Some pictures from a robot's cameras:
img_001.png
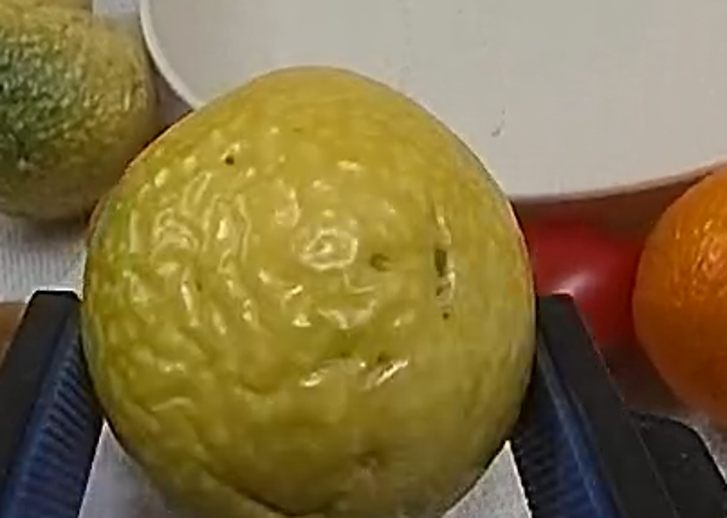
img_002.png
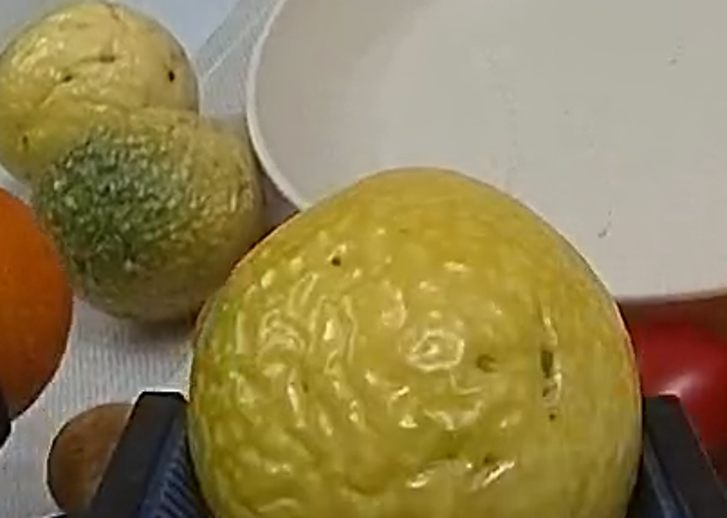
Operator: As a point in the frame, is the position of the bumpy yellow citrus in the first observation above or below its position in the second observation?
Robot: above
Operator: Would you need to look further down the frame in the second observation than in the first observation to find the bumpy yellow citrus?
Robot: yes
